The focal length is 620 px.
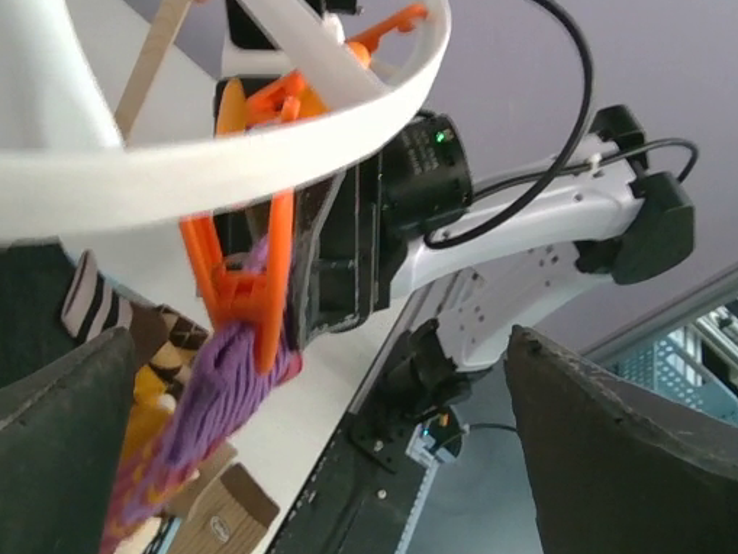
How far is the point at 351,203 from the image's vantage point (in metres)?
0.260

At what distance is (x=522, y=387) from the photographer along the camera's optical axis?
0.138 m

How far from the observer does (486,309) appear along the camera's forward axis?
2.020 ft

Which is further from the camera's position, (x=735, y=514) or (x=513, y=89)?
(x=513, y=89)

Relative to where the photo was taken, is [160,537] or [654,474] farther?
[160,537]

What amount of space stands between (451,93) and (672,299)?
430mm

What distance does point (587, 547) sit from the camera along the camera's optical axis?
105 mm

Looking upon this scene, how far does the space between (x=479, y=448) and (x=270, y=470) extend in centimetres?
30.3

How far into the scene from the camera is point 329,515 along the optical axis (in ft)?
2.104

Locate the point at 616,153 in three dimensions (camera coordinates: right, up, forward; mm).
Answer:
(173, 87, 448)

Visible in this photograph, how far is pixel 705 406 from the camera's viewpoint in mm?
1136

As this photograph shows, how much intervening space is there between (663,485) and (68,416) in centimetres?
9.2

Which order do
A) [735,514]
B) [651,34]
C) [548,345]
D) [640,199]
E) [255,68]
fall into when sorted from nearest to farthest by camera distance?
[735,514] → [548,345] → [255,68] → [640,199] → [651,34]

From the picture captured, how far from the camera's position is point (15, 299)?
1.191 feet

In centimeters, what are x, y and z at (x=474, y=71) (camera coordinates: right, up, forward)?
(13.9, 27.3, 83.1)

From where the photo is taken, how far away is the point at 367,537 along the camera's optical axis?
0.650m

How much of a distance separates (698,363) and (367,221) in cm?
110.5

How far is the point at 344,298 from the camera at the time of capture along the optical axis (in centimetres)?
25.9

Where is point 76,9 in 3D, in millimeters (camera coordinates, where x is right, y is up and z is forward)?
(-410, 374, 833)

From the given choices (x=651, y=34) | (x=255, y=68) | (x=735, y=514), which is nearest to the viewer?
(x=735, y=514)

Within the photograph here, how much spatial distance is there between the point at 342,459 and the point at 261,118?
52.6 centimetres

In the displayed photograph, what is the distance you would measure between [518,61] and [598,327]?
428 mm

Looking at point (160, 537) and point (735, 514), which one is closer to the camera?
point (735, 514)
